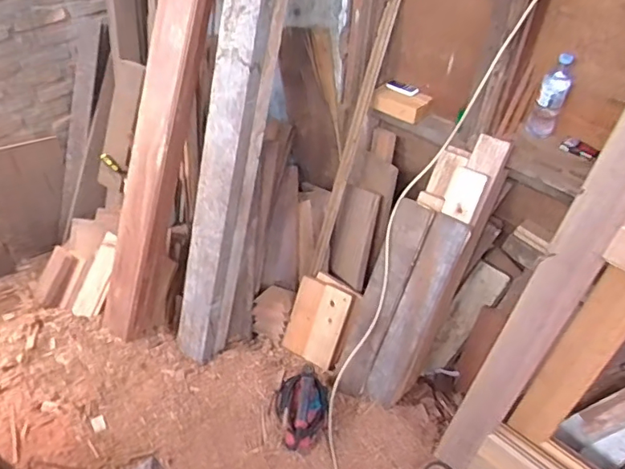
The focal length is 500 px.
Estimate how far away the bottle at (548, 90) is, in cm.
136.6
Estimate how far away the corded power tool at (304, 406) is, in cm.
154.5
